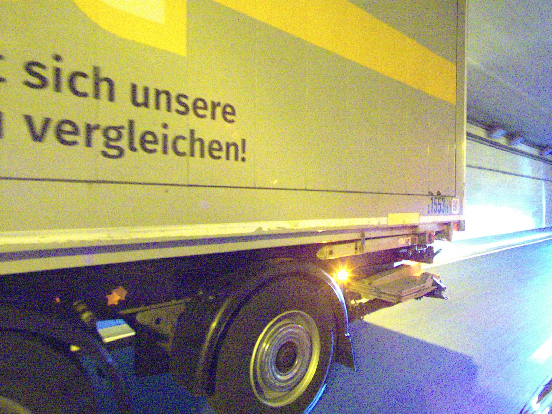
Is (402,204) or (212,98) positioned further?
(402,204)

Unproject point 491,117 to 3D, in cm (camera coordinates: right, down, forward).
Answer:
(810, -326, 1259)

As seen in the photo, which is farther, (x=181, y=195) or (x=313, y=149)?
(x=313, y=149)

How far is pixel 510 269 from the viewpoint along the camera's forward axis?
7.60 m

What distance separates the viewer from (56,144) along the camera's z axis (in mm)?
1336

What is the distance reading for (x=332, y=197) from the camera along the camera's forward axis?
238cm

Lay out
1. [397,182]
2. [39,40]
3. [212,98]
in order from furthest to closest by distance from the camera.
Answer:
1. [397,182]
2. [212,98]
3. [39,40]

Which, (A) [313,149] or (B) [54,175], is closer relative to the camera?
(B) [54,175]

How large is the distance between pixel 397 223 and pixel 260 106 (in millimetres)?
1650

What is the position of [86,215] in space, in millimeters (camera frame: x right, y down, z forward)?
(-747, 31, 1375)

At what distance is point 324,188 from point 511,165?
1708 cm

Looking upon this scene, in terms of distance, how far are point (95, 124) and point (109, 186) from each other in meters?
0.27

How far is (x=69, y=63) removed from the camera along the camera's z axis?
4.50 feet

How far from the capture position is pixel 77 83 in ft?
4.75

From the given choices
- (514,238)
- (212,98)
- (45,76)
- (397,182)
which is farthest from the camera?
(514,238)

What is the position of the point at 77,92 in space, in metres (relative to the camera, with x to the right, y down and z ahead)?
(-0.79, -0.44, 1.38)

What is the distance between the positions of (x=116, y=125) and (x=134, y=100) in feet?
0.42

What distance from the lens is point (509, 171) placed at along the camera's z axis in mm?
15293

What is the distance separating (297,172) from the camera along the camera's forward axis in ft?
7.05

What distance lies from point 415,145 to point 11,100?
2871 mm

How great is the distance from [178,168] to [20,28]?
74cm

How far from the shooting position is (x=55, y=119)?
1.32 meters

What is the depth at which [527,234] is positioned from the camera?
47.7 feet
